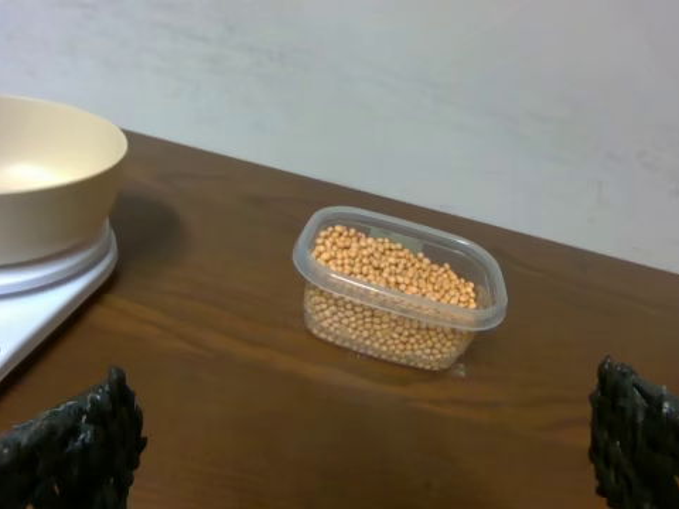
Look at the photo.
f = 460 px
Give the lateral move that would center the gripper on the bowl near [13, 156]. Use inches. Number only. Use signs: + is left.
+10.8
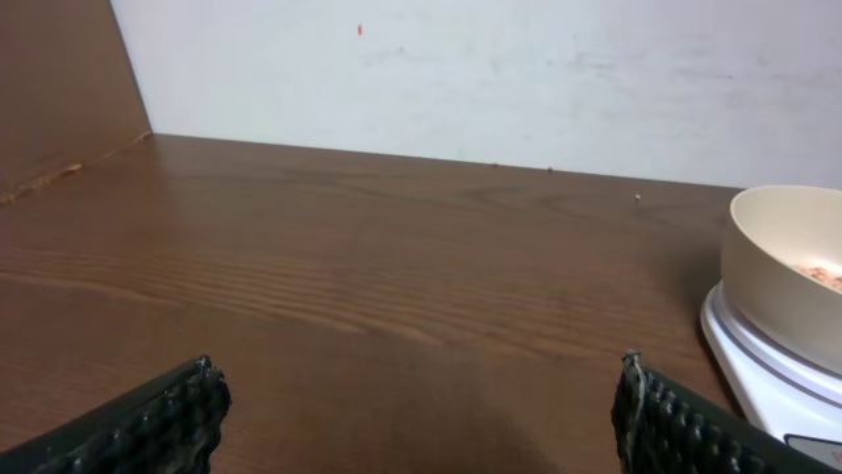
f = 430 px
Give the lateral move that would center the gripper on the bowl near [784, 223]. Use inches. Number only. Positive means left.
-11.4
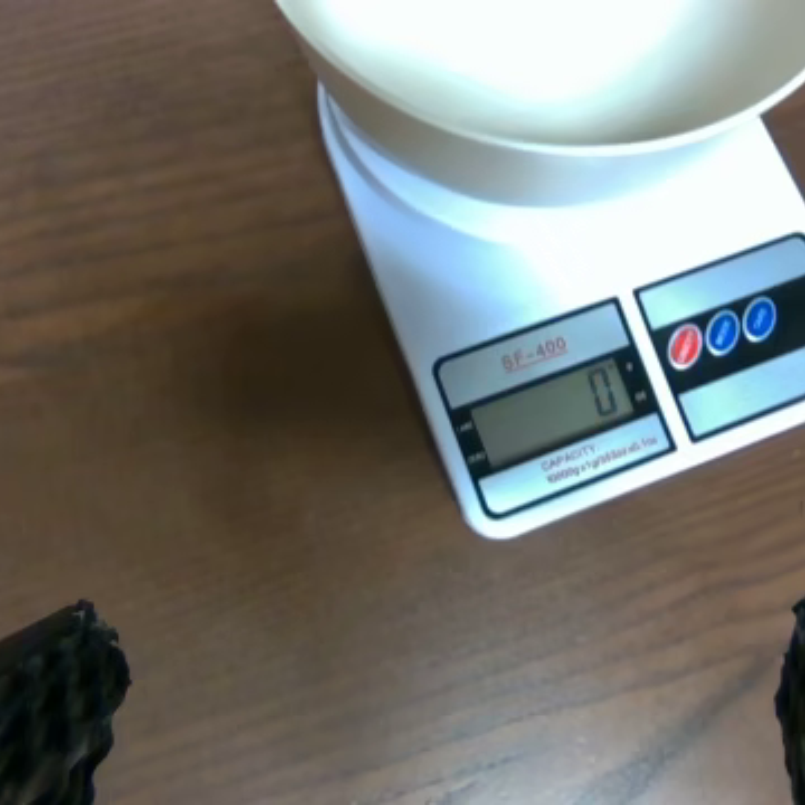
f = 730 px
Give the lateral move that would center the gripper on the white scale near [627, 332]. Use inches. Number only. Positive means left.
-2.3
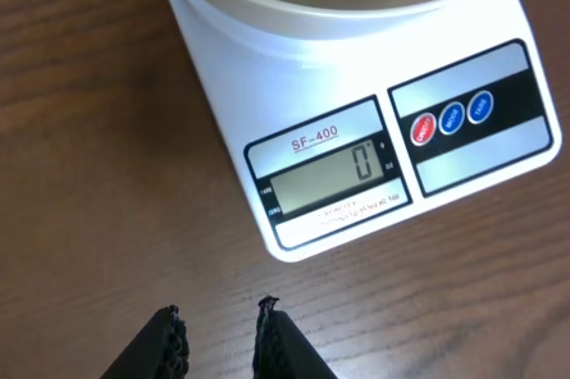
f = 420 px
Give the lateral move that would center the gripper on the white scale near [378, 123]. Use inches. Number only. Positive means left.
-2.9
